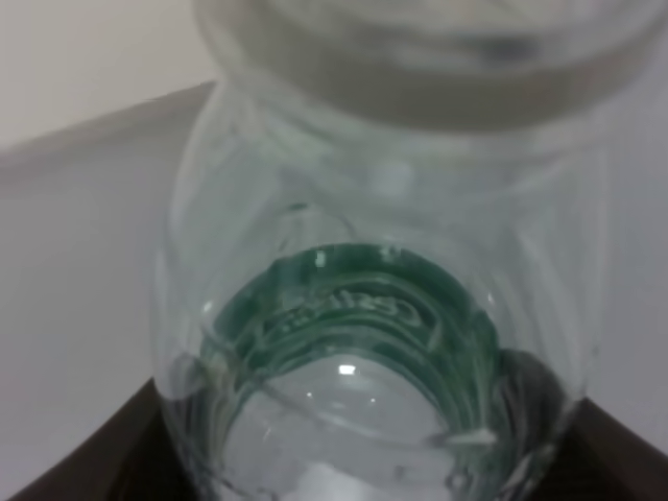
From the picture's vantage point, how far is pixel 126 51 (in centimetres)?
29.2

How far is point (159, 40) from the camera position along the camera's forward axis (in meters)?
0.293

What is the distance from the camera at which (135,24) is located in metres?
0.287

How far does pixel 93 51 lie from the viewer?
11.30 inches

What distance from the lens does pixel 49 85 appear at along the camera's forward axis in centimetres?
28.9

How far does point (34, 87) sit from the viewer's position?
28.7cm

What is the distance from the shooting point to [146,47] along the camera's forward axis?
0.293 m
